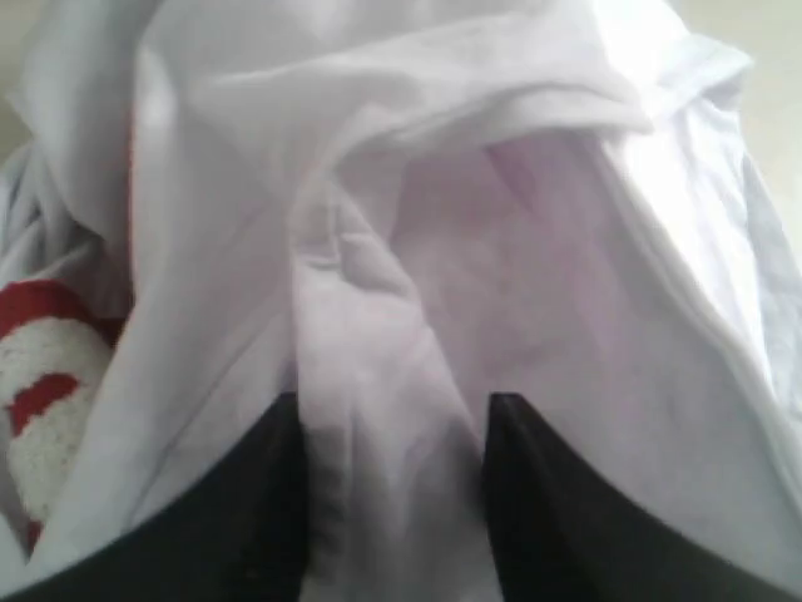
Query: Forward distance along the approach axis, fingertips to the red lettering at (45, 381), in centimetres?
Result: 2.1 cm.
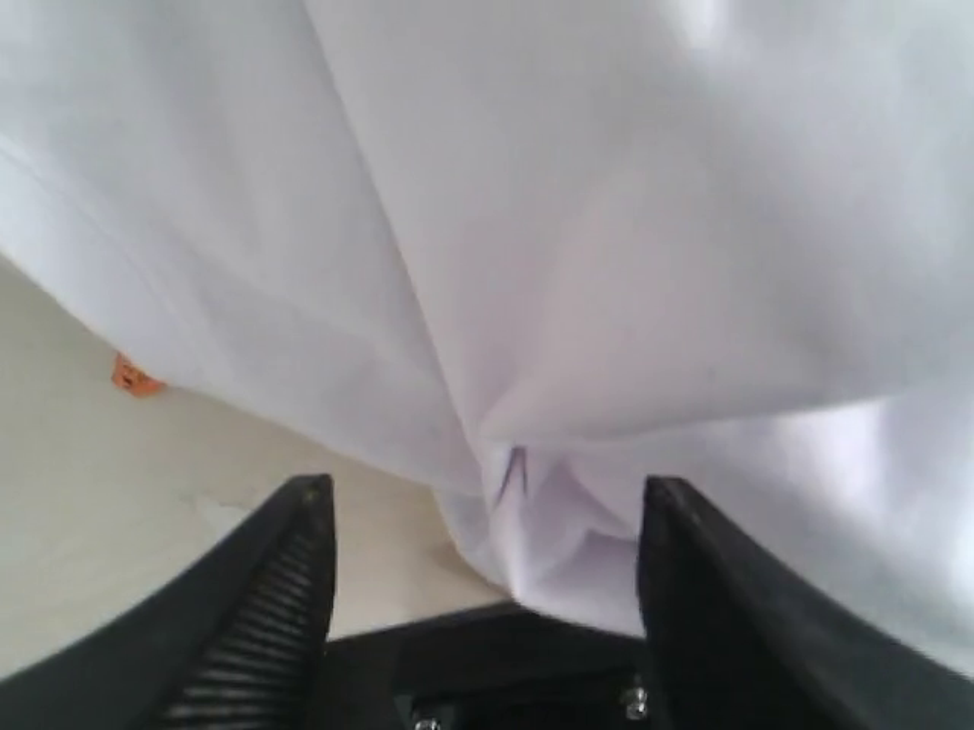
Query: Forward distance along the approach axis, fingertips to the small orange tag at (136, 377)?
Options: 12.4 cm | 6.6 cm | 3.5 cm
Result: 12.4 cm
